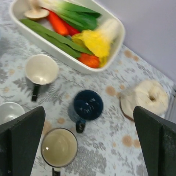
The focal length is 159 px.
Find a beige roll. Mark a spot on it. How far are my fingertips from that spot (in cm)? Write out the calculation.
Where the fingertips would meet: at (89, 109), depth ≈ 14.9 cm
Beige roll: at (145, 97), depth ≈ 47.7 cm
Ahead = object depth − fingertip depth = 47.7 − 14.9 = 32.8 cm
Right of the fingertips ≈ 16.9 cm
Down from the fingertips ≈ 0.4 cm
Total distance = √(ahead² + right² + down²) = √(32.8² + 16.9² + 0.4²) = 36.9 cm
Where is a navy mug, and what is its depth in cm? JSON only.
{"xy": [87, 106], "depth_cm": 49.4}
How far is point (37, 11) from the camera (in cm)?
53.4
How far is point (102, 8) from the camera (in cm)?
59.3
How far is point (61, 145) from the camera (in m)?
0.385
